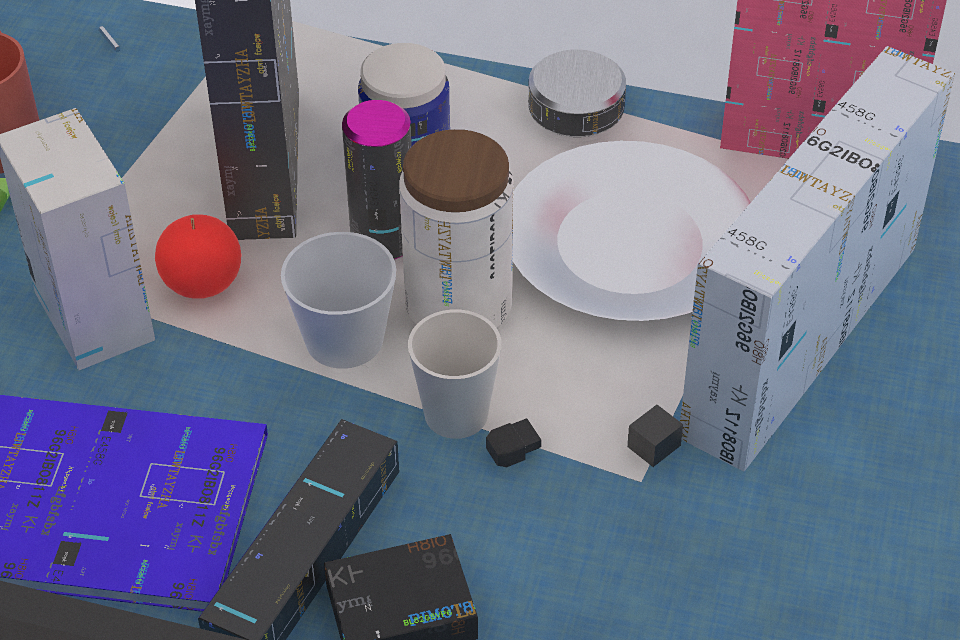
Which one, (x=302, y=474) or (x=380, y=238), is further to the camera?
(x=380, y=238)

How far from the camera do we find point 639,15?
110.28 inches

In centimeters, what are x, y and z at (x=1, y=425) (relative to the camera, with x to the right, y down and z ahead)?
(-35.7, 7.9, 141.8)

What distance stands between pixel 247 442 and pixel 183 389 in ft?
0.281

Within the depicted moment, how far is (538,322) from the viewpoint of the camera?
4.934 ft

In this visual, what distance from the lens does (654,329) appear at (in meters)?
1.498

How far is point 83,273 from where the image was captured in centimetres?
140.6

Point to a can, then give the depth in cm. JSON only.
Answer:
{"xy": [376, 169], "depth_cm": 147.1}

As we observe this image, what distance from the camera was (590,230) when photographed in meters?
1.568

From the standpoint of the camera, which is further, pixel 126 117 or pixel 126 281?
pixel 126 117

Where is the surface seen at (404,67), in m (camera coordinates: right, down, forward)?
(-0.062, -0.208, 1.569)

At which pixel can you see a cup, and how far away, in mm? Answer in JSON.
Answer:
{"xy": [455, 355], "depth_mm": 1429}

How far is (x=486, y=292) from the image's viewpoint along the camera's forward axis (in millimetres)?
1454

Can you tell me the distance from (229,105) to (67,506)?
0.330 metres

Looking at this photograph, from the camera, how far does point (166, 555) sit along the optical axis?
1.337 meters

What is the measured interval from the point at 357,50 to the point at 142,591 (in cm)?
61.4

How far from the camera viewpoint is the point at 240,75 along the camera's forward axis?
144.0 centimetres

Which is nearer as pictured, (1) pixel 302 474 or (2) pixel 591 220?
(1) pixel 302 474

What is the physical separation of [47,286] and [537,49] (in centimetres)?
141.0
